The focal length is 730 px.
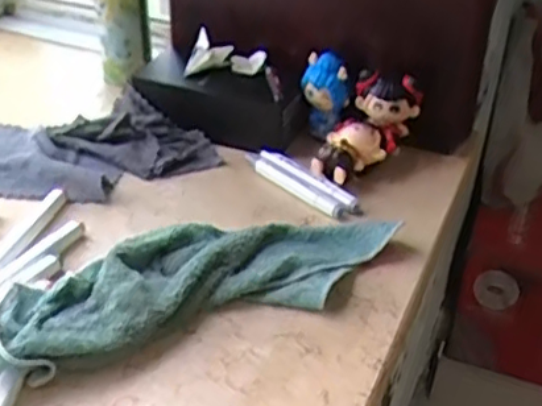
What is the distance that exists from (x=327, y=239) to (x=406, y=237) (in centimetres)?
7.6

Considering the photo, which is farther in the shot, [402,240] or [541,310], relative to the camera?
[541,310]

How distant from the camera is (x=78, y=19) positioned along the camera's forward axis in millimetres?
1085

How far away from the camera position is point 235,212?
0.75m

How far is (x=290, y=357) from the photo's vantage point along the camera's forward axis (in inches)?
22.26

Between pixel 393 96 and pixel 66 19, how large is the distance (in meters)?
0.55

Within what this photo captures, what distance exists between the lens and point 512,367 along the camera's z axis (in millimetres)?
1302

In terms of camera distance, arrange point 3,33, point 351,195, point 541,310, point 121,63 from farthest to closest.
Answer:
point 541,310
point 3,33
point 121,63
point 351,195

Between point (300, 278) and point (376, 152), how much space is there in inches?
8.24

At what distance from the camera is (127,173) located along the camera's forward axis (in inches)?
30.39

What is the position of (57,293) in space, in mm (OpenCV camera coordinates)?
(-165, 70, 575)

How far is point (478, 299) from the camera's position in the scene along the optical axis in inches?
50.05

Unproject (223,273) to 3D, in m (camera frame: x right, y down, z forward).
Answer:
(-0.040, 0.059, 0.616)

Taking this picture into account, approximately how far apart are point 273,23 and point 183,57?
0.391 ft

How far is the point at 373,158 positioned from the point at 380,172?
2.2 cm

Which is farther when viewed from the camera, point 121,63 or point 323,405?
point 121,63

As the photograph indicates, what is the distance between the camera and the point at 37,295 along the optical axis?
58.4cm

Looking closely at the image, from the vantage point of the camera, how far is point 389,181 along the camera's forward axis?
779 mm

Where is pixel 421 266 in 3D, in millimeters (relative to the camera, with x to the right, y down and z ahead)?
(138, 59, 668)

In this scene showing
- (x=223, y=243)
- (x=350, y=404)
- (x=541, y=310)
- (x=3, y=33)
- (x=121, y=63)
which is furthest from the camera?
(x=541, y=310)

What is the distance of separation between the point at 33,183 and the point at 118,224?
0.10 m

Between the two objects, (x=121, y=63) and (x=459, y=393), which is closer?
(x=121, y=63)

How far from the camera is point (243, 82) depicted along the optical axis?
84.5 cm
